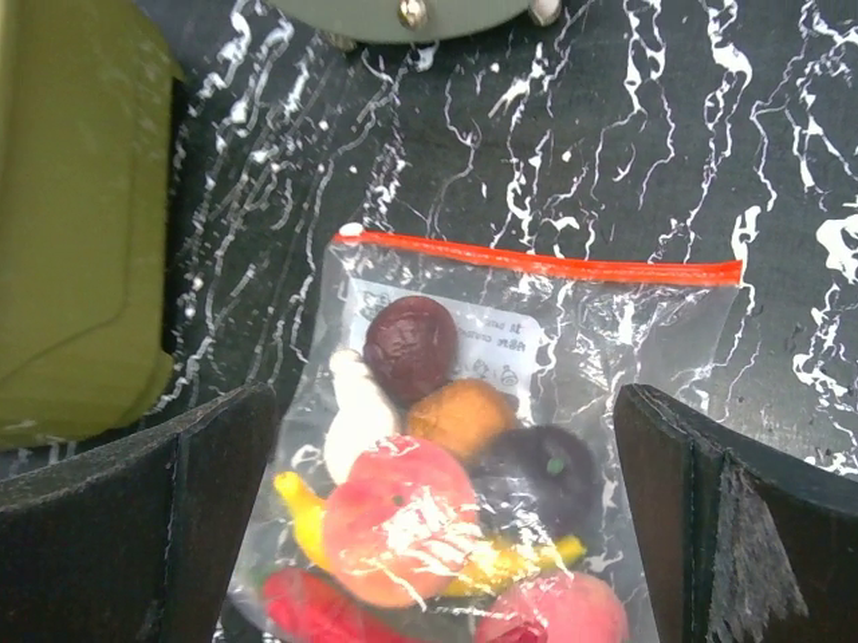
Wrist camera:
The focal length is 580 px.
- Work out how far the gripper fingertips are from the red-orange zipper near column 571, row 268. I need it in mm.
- 235 mm
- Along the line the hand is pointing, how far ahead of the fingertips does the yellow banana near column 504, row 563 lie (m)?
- 0.013 m
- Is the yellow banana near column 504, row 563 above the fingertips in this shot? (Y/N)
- N
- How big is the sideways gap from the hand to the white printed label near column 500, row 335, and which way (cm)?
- Right: 2.7 cm
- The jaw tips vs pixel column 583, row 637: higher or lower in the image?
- Higher
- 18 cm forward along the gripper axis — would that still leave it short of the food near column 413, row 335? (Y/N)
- N
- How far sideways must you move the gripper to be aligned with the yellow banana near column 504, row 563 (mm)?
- Right: 23 mm
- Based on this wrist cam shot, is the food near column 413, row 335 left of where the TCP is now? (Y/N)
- Y
